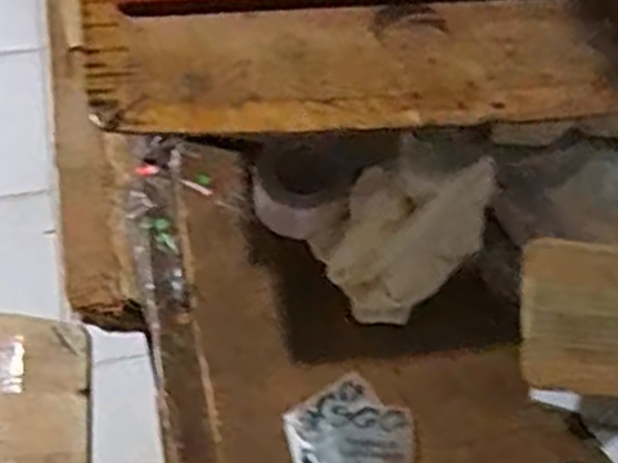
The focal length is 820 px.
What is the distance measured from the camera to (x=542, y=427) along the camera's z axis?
1.951 ft

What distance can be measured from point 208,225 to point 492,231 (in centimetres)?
22.7

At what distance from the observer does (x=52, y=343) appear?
77.5cm

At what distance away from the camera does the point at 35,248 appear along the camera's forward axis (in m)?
1.78

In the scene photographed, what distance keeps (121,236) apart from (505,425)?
1.123 ft

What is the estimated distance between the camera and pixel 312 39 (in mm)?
567

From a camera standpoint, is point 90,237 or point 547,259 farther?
point 90,237

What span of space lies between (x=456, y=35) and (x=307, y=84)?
0.12 metres

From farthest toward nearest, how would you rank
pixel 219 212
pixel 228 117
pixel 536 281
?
pixel 219 212 → pixel 536 281 → pixel 228 117

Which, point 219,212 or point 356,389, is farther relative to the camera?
point 219,212

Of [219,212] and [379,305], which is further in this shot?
[219,212]

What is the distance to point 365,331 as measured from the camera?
2.056 feet

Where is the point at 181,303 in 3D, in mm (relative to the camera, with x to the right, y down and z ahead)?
(-97, 55, 626)

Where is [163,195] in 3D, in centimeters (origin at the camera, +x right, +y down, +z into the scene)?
(-12.1, -3.0, 68.5)

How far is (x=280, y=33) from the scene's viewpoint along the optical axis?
563mm

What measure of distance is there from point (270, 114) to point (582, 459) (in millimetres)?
330

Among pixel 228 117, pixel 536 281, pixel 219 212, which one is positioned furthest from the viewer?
pixel 219 212

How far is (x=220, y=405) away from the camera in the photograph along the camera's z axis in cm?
58.8

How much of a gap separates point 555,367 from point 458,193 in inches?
5.63

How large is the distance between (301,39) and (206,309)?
21.5 centimetres

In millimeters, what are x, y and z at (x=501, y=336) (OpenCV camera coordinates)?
(148, 81, 627)

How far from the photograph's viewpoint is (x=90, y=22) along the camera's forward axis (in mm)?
555

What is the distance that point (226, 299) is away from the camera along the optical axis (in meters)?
0.64
